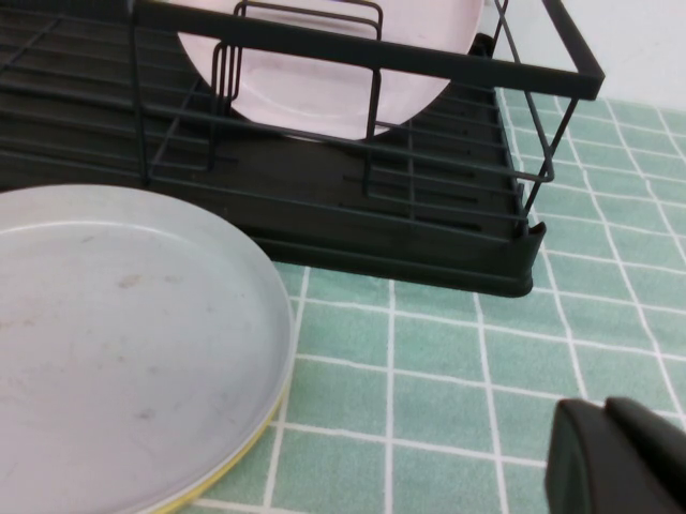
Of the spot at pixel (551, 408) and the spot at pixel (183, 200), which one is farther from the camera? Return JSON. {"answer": "spot at pixel (183, 200)"}
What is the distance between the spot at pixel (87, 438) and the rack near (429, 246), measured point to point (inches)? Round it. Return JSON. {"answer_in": 8}
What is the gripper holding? Nothing
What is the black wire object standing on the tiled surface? A dish rack
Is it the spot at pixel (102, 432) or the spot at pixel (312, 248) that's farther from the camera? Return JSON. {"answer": "spot at pixel (312, 248)"}
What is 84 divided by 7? 12
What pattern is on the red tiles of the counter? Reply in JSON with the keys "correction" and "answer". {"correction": "The tiles are green, not red.", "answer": "They are plain, with pale grout lines forming a grid."}
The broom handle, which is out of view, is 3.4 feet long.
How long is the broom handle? The broom handle is 3.4 feet long.
